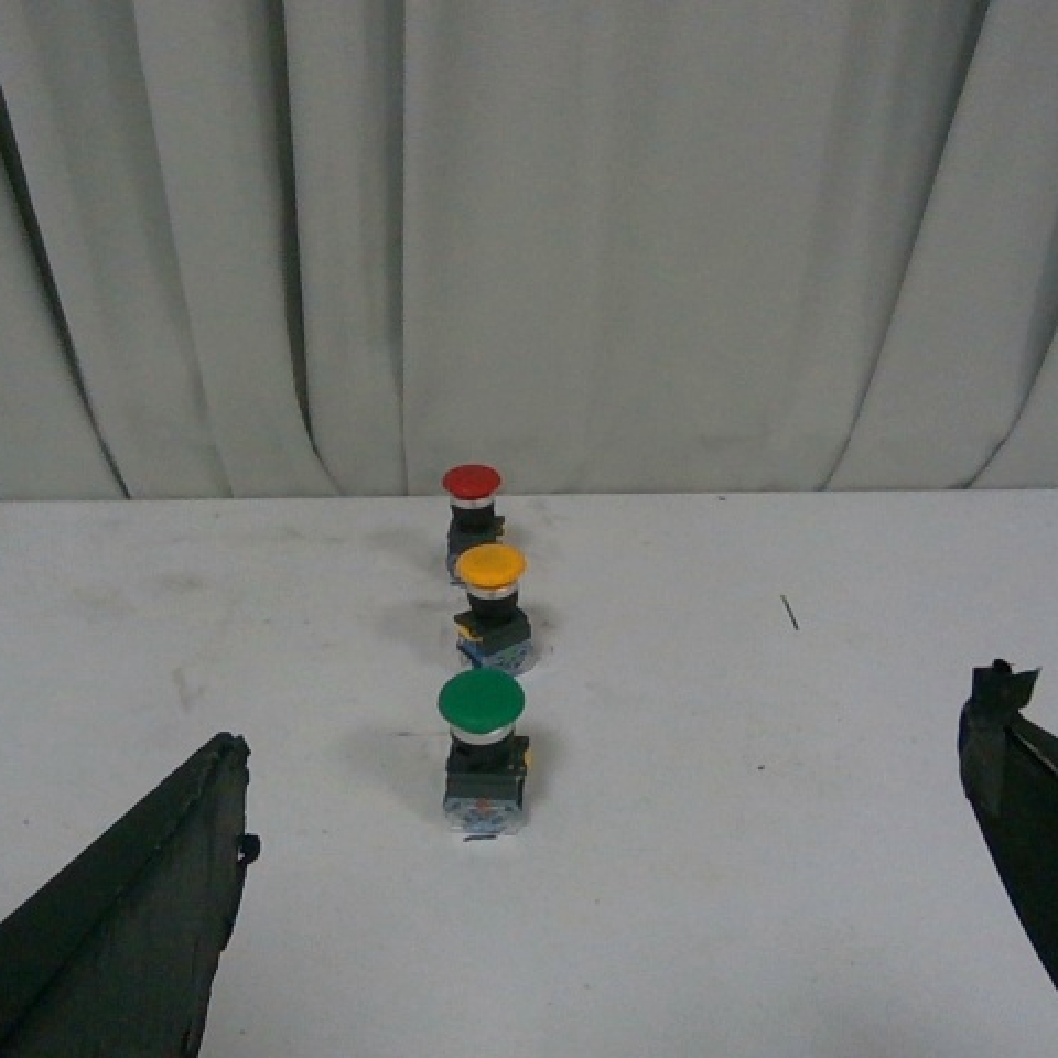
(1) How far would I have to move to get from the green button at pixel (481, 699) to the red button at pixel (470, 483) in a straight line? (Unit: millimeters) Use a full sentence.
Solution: A string stretched from the green button at pixel (481, 699) to the red button at pixel (470, 483) would measure 214 millimeters.
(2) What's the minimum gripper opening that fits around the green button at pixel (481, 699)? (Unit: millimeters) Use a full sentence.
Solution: Width-wise, the green button at pixel (481, 699) comes in at 37 millimeters.
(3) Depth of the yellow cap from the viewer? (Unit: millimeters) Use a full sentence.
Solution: The z-distance from the camera to the yellow cap is 484 millimeters.
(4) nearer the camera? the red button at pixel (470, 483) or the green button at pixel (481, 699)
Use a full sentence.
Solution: In the comparison between the red button at pixel (470, 483) and the green button at pixel (481, 699), the closer to the camera is the green button.
